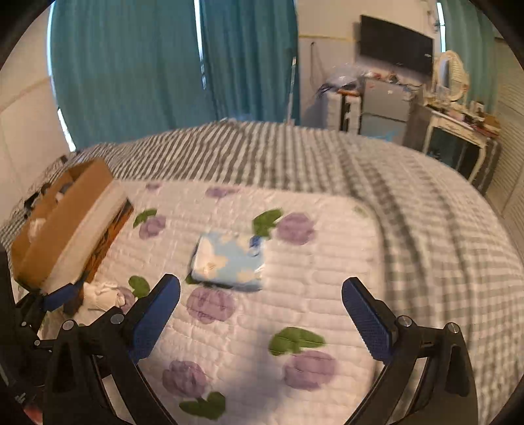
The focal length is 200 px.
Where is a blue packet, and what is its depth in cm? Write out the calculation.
Location: (229, 258)
Edge pixels: (191, 258), (264, 264)
Apparent size = sqrt((264 - 191)^2 + (264 - 258)^2) = 73 px
Actual size: about 7.5 cm
Depth = focal length * actual size / apparent size = 200 * 7.5 / 73 = 20.5 cm
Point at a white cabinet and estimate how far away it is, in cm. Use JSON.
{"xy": [340, 108], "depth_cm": 125.7}
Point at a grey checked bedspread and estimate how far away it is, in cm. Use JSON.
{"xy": [327, 156], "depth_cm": 35.6}
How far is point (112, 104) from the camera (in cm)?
81.6
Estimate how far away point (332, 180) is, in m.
0.301
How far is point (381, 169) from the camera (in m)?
0.296
